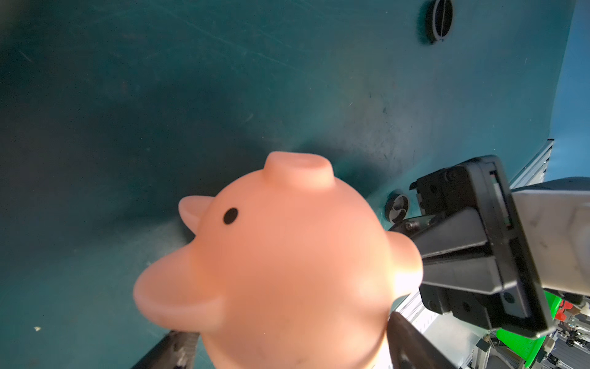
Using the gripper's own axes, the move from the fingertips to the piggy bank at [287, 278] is 0.1 inches to the left, 1.3 inches up and 0.5 inches back.
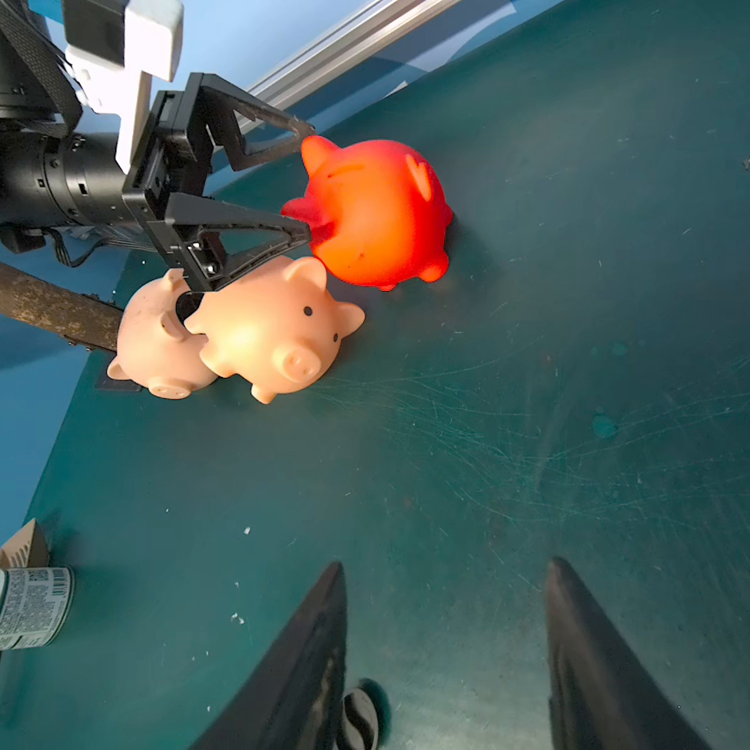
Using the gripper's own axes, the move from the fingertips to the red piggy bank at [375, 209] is 1.8 inches to the left, 1.5 inches up and 10.1 inches forward.
